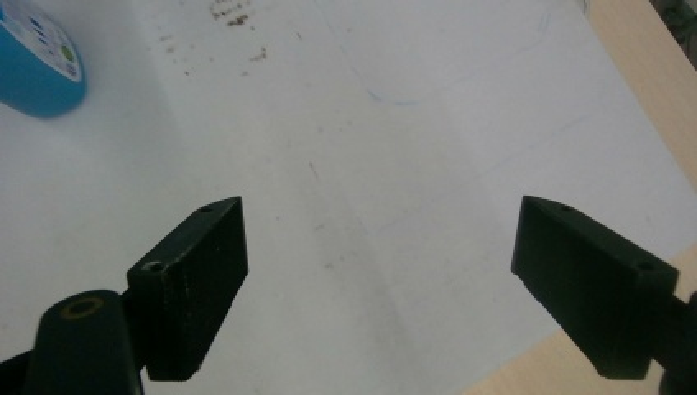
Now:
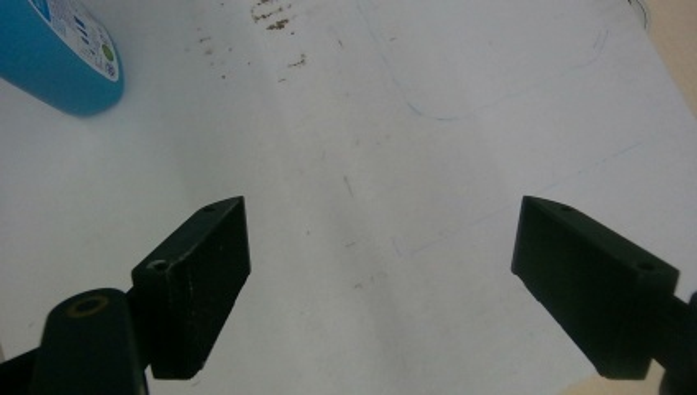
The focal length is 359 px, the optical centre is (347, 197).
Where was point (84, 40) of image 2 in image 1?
[42, 40]
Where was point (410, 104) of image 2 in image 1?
[369, 91]
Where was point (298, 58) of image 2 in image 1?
[259, 52]
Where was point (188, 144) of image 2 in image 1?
[155, 140]
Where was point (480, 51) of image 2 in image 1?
[433, 38]
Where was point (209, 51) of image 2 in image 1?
[171, 49]
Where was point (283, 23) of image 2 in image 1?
[243, 19]
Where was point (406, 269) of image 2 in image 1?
[374, 247]
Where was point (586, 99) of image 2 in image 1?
[533, 78]
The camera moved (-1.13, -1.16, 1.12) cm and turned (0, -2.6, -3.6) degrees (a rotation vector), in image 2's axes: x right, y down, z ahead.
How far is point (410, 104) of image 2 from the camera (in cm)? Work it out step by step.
Same point in image 1: (369, 91)
Lens distortion: small
With the camera's turn undone = (369, 91) rotated by (0, 2.6, 3.6) degrees = (392, 93)
Disparity in x = 392 - 410 = -18 px
Pixels from centre = 392 - 347 = 45 px
Depth = (focal length × move right - pixels from centre × move ahead) / disparity = (359 × (-1.13) - 45 × 1.12) / (-18) = (-405.67 - 50.4) / (-18) = -456.07 / (-18) = 25.3 cm
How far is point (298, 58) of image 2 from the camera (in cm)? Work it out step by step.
Same point in image 1: (259, 52)
Lens distortion: small
With the camera's turn undone = (259, 52) rotated by (0, 2.6, 3.6) degrees = (285, 49)
Disparity in x = 285 - 298 = -13 px
Pixels from centre = 285 - 347 = -62 px
Depth = (focal length × move right - pixels from centre × move ahead) / disparity = (359 × (-1.13) - (-62) × 1.12) / (-13) = (-405.67 - (-69.44)) / (-13) = -336.23 / (-13) = 25.9 cm
